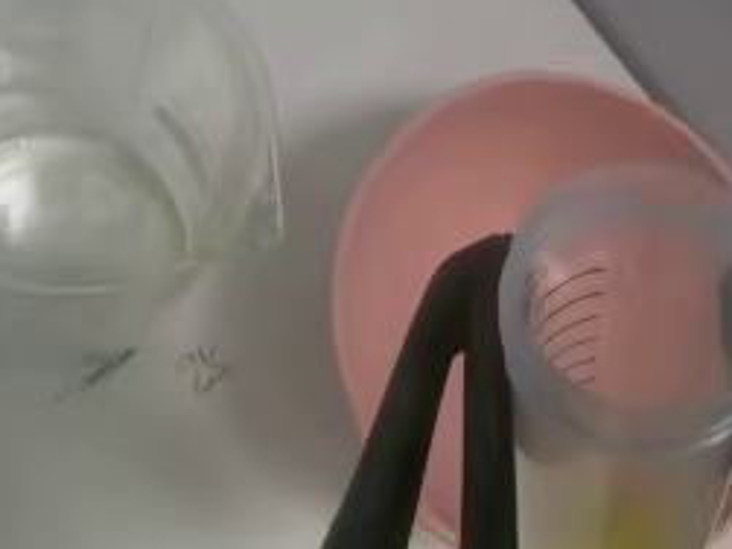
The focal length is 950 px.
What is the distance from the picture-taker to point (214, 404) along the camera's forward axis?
303 mm

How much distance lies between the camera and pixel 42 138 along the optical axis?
1.008ft

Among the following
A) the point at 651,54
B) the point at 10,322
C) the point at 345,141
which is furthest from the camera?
the point at 651,54

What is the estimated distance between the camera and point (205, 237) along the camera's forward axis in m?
0.313

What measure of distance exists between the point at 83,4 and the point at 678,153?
0.194 metres

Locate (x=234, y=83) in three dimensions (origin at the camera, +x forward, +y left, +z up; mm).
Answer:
(329, 41, 63)

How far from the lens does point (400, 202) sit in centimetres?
28.5

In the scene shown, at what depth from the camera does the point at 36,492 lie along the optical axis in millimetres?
283

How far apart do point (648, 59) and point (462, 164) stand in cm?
12.2

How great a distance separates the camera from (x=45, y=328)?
294mm

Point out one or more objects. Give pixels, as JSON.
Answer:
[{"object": "tube", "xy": [622, 486]}]

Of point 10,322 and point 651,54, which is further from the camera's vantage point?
point 651,54

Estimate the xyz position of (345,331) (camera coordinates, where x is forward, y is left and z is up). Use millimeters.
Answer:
(252, 4, -15)

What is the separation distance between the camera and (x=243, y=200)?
0.319 meters

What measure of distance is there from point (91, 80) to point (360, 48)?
0.090m

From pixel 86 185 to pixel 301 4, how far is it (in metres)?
0.099

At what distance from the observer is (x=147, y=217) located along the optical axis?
1.016 ft

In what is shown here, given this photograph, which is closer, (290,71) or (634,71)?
(290,71)
